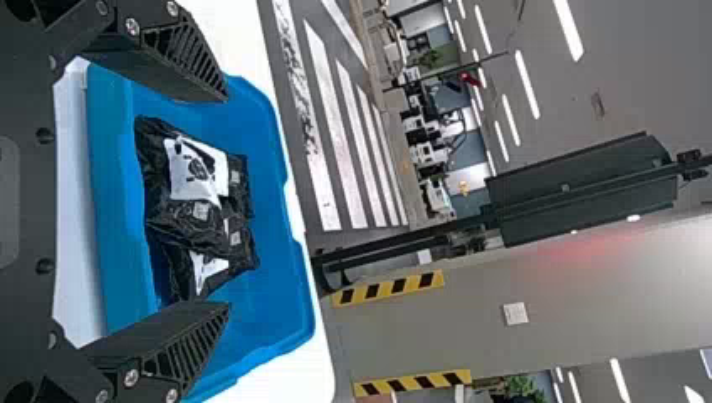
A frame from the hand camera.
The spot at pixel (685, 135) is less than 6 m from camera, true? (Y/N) Y
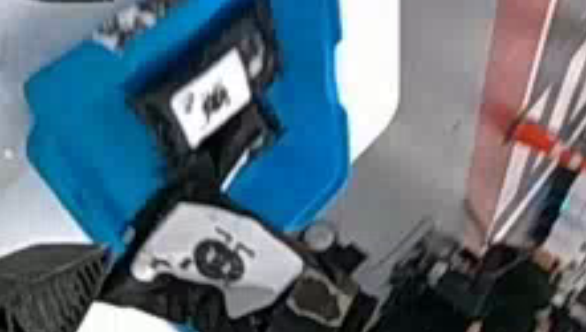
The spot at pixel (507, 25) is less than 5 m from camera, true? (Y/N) Y
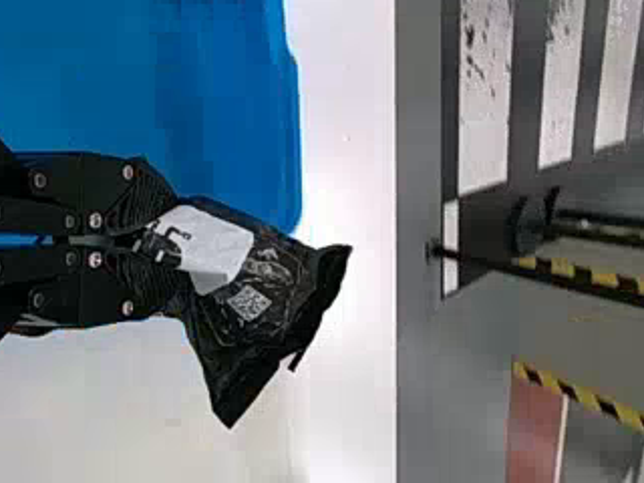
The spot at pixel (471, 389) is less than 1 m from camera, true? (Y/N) N
